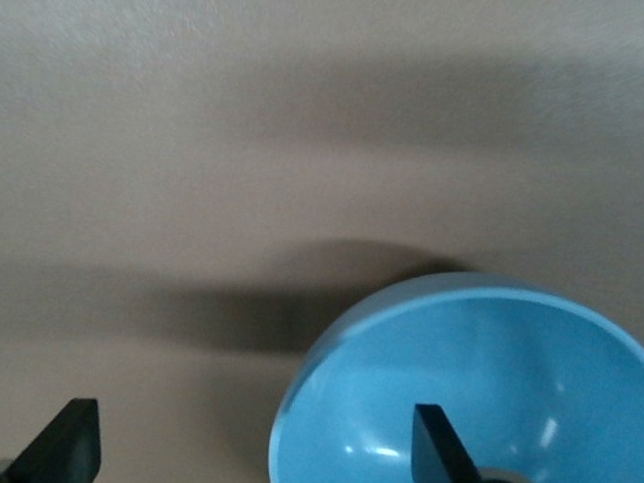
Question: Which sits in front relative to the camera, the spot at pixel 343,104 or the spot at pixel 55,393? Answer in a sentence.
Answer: The spot at pixel 343,104 is nearer.

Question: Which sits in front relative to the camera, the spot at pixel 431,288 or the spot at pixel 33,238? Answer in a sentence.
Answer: The spot at pixel 431,288 is nearer.

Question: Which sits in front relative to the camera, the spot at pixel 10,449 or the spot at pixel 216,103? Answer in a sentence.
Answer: The spot at pixel 216,103 is nearer.

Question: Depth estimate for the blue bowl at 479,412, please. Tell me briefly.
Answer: Roughly 22.0 cm from the viewpoint.

